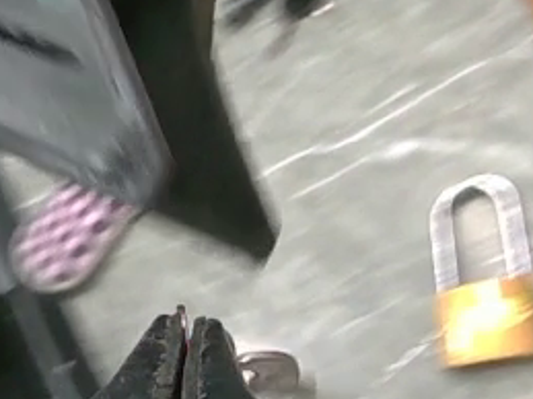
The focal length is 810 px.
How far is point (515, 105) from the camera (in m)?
0.498
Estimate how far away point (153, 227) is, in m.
0.612
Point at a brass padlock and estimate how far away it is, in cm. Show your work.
Location: (492, 321)
Endpoints: (434, 276), (532, 262)
Size in pixels = √((532 - 434)² + (276 - 262)²) = 99 px
Actual size ≈ 5.5 cm
Distance = focal length × actual size / size in pixels = 810 × 5.5 / 99 = 45.0 cm
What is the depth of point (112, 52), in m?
0.169
